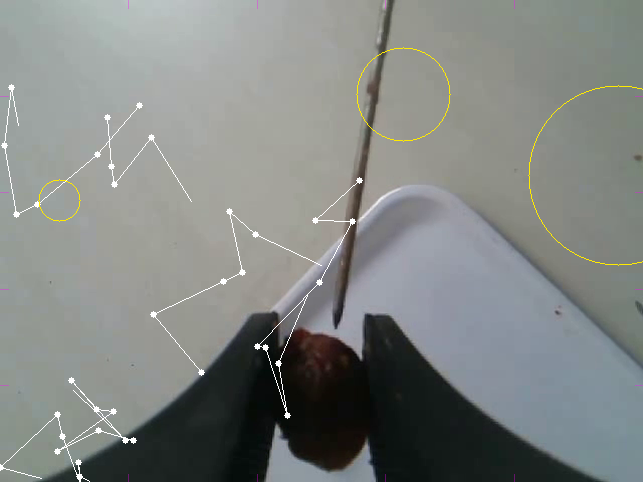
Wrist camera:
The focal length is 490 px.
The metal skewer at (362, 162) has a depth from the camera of 26.8 centimetres.
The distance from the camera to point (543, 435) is 23.0 centimetres.
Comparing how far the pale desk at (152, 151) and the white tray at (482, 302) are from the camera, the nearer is the white tray.
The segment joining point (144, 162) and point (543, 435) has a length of 27.4 centimetres.
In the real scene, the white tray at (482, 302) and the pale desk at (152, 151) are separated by 22.2 centimetres, point to point.
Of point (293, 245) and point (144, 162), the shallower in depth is point (293, 245).
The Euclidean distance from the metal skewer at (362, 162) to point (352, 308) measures 7.9 centimetres.
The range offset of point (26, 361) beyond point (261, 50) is 6.7 centimetres.
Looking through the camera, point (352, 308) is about 26.7 centimetres away.
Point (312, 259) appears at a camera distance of 27.8 centimetres.
